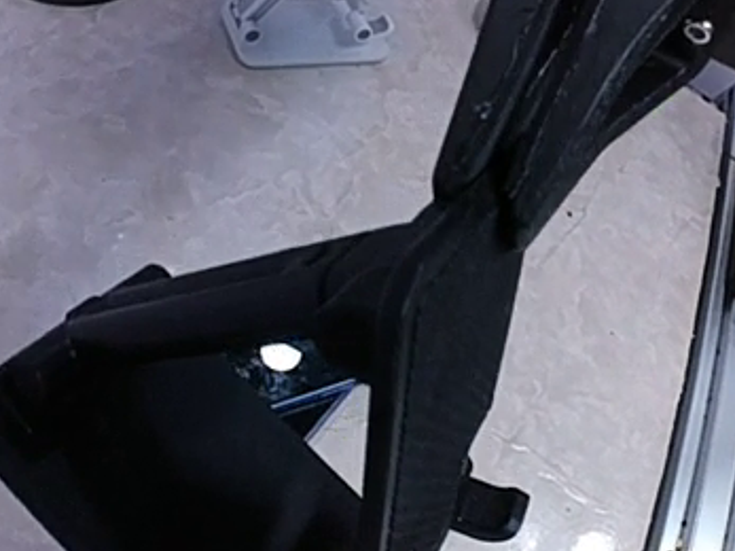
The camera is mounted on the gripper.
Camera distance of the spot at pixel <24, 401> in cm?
15.2 cm
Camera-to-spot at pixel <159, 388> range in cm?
17.9 cm
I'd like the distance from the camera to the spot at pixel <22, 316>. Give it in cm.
31.9 cm
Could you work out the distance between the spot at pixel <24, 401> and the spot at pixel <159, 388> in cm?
3.7 cm
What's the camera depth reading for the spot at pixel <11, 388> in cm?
15.2 cm
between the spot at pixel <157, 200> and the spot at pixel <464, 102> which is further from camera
The spot at pixel <157, 200>
